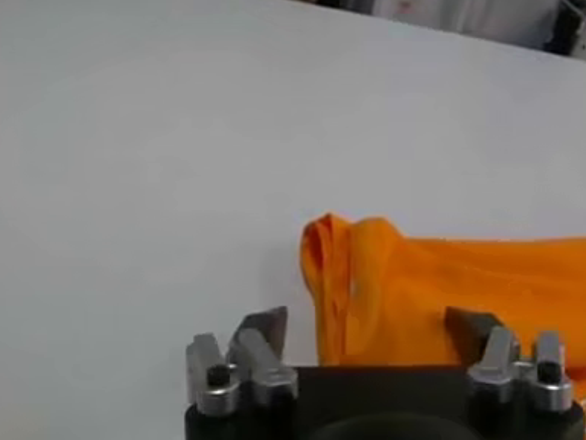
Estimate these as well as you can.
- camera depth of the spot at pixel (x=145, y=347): 21.4 cm.
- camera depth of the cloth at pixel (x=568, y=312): 25.9 cm.
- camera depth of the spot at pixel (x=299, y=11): 57.9 cm.
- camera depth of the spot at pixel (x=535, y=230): 31.7 cm.
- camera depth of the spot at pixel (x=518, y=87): 51.1 cm.
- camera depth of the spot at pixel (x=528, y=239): 30.8 cm.
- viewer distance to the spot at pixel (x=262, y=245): 27.0 cm.
